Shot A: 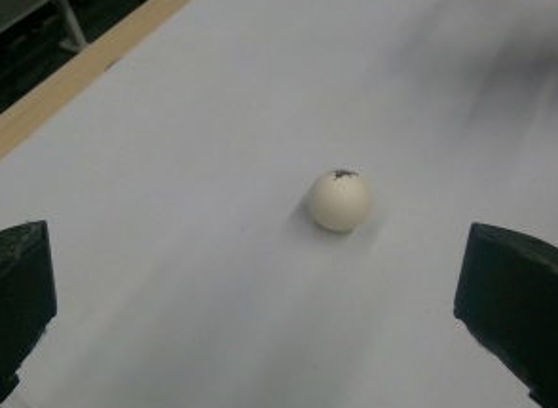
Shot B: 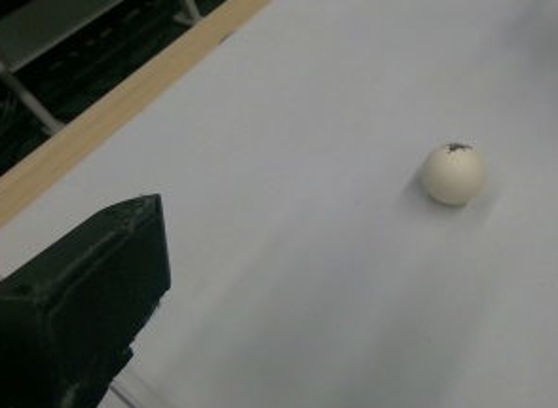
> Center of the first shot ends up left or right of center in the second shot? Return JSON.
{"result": "right"}
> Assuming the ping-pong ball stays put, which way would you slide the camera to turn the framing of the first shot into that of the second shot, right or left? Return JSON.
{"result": "left"}
